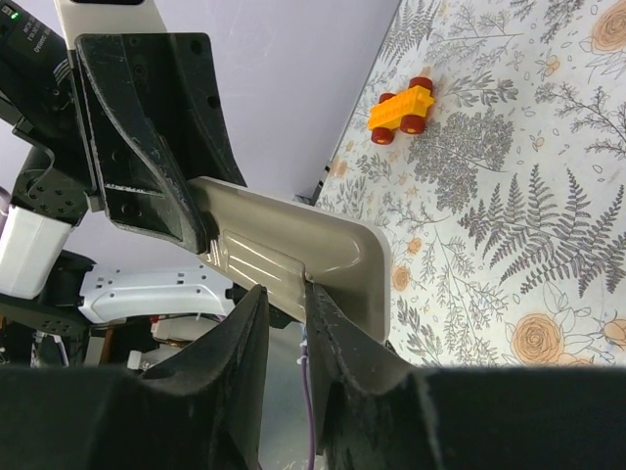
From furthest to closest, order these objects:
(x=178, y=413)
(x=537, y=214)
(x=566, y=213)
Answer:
(x=537, y=214) > (x=566, y=213) > (x=178, y=413)

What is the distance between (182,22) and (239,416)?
70.6 centimetres

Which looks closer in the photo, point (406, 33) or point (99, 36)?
point (99, 36)

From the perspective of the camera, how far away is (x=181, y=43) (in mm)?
230

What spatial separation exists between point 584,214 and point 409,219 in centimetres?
20.0

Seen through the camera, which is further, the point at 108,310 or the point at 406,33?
the point at 406,33

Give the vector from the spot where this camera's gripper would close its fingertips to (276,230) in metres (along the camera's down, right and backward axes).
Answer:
(-0.022, -0.005, -0.013)

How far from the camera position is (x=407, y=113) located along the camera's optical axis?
1.627 ft

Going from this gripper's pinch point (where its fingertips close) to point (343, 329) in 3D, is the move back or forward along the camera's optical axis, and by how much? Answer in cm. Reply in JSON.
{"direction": "back", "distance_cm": 5.1}

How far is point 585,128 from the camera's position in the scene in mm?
323

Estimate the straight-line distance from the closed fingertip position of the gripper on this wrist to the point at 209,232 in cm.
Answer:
6.5

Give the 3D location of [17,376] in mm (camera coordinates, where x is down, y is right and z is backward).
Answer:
(11, -24, -32)

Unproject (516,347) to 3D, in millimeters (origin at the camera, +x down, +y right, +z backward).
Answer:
(85, 154, -328)

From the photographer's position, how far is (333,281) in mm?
146

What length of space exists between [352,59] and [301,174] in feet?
0.740

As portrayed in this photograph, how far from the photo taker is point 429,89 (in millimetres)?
499

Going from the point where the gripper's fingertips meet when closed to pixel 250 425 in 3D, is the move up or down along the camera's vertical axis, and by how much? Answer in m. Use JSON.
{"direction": "down", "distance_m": 0.025}

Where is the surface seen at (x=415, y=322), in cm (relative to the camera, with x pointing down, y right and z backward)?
(9.0, 10.4, -43.8)

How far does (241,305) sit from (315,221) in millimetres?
43

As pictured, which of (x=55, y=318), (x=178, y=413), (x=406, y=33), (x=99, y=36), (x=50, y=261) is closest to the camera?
(x=178, y=413)

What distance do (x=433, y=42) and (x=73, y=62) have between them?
44.4 cm

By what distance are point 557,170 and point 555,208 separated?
0.030 metres

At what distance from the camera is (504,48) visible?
418 mm

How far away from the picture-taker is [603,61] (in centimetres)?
32.4

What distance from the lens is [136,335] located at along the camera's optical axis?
1005 mm

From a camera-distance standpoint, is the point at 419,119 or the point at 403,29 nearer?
the point at 419,119

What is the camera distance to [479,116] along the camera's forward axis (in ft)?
1.397
